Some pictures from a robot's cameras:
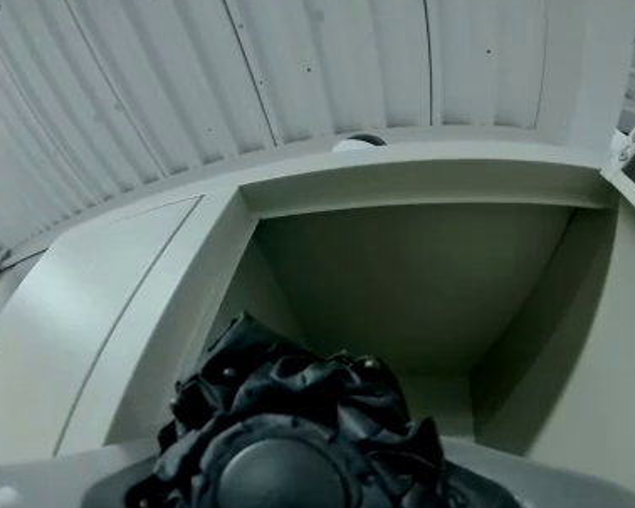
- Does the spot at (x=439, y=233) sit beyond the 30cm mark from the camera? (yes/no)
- No.
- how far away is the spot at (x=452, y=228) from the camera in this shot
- Around 16.3cm.
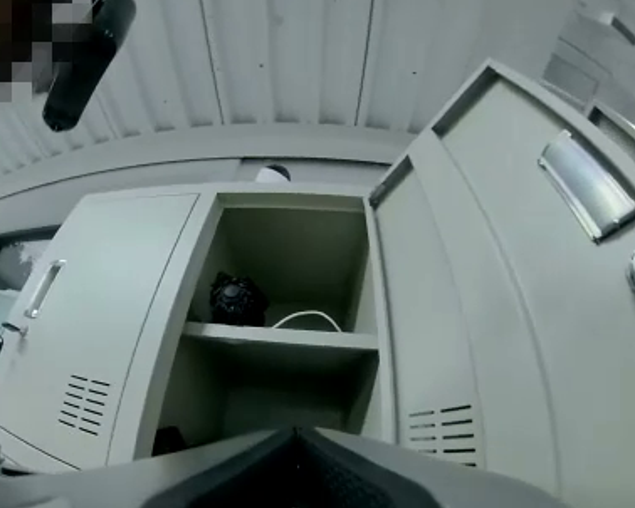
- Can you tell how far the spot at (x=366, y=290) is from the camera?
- Around 41.6cm.
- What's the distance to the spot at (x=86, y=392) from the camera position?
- Around 18.6cm.
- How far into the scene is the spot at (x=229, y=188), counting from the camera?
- Around 41.2cm.
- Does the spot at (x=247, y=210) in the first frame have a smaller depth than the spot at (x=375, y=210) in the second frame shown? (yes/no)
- Yes.
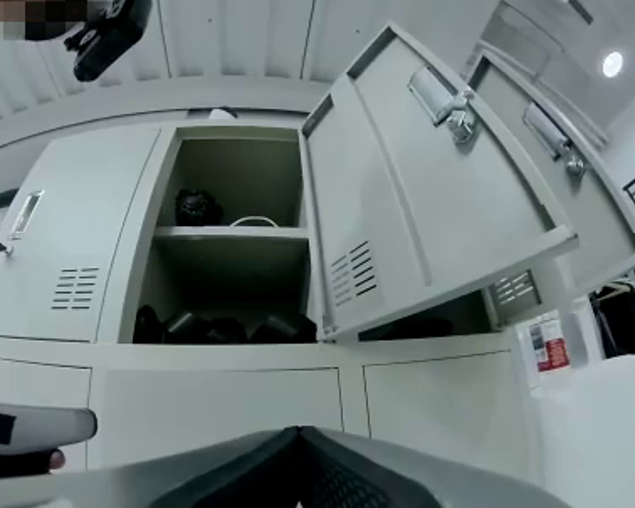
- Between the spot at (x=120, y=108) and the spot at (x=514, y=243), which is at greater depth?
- The spot at (x=120, y=108).
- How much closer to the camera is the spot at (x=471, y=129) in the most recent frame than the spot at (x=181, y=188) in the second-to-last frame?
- 20.5cm.
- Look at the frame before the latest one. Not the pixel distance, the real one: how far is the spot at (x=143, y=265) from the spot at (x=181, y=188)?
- Around 17.2cm.
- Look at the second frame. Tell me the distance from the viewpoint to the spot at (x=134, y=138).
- Around 127.1cm.
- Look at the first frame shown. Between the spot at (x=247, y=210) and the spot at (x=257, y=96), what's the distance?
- Around 113.1cm.
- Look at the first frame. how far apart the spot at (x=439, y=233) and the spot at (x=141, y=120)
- Around 155.7cm.
